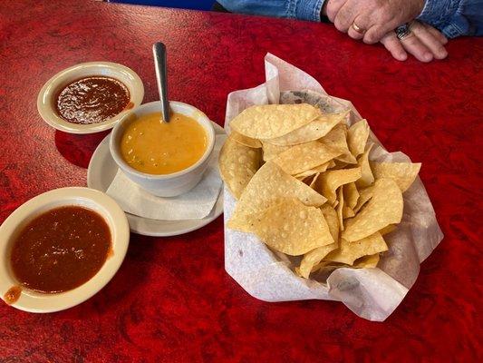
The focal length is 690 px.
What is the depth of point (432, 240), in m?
0.705
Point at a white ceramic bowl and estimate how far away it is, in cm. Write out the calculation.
Pixel: (164, 180)
Edges: (113, 129), (204, 171)
Size in the image = √((204 − 113)² + (171 − 129)²) = 100 px
Actual size ≈ 10.4 cm
Distance = focal length × actual size / size in the image = 690 × 10.4 / 100 = 71.8 cm
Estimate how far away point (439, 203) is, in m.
0.783
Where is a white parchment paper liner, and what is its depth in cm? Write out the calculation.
Pixel: (342, 280)
Edges: (265, 57), (380, 320)
Size in the image = √((380 − 265)² + (320 − 57)²) = 287 px
Actual size ≈ 27.8 cm
Distance = focal length × actual size / size in the image = 690 × 27.8 / 287 = 66.8 cm
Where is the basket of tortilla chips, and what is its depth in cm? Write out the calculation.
Pixel: (319, 200)
Edges: (243, 91), (393, 309)
Size in the image = √((393 − 243)² + (309 − 91)²) = 265 px
Actual size ≈ 26.1 cm
Distance = focal length × actual size / size in the image = 690 × 26.1 / 265 = 68.0 cm
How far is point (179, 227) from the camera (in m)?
0.722
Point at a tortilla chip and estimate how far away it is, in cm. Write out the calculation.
Pixel: (289, 227)
Edges: (237, 226), (330, 233)
Size in the image = √((330 − 237)² + (233 − 226)²) = 93 px
Actual size ≈ 8.9 cm
Distance = focal length × actual size / size in the image = 690 × 8.9 / 93 = 66.0 cm
